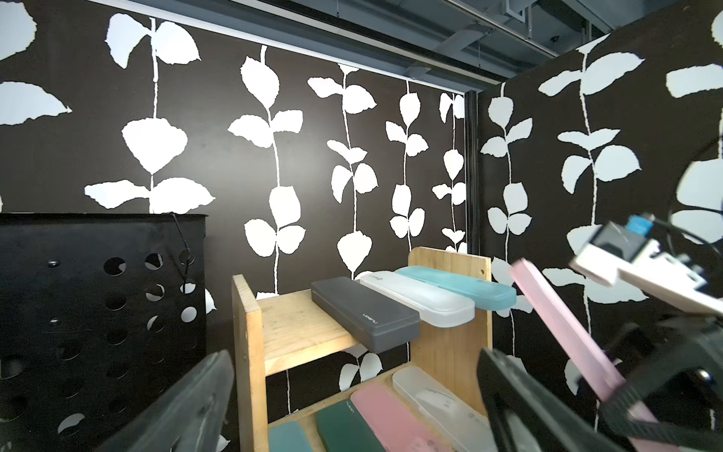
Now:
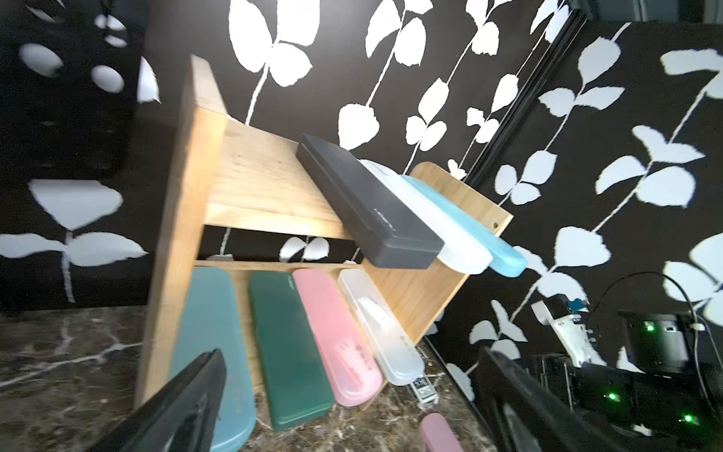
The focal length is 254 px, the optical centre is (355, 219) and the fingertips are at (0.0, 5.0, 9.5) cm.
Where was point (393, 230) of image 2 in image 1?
[375, 323]
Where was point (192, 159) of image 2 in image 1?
[249, 341]
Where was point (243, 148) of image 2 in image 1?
[276, 315]
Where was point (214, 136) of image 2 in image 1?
[258, 324]
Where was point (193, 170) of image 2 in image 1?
[251, 346]
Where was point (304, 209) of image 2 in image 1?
[322, 337]
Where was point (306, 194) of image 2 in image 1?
[323, 325]
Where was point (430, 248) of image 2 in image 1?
[410, 322]
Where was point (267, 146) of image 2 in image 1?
[292, 304]
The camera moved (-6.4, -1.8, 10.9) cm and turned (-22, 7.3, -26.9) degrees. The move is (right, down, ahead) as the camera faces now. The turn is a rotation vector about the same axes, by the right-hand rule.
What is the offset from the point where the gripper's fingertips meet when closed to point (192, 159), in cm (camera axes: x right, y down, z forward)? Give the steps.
In image 1: (249, 341)
Lens distortion: small, but non-square pixels can throw off triangulation
Estimated depth ~ 13.4 cm
Right of the camera ~ -8.6 cm
Down from the camera ~ -3.0 cm
Offset = (right, down, depth) - fingertips = (-8.6, -3.0, 13.4) - (0.0, 5.0, 9.5) = (-8.6, -8.0, 3.9) cm
Between the fingers? no
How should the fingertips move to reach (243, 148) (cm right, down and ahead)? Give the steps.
In image 1: (276, 315)
Lens distortion: small, but non-square pixels can throw off triangulation
Estimated depth ~ 25.1 cm
Right of the camera ~ -11.1 cm
Down from the camera ~ -6.5 cm
Offset = (right, down, depth) - fingertips = (-11.1, -6.5, 25.1) - (0.0, 5.0, 9.5) = (-11.1, -11.5, 15.6) cm
Between the fingers? no
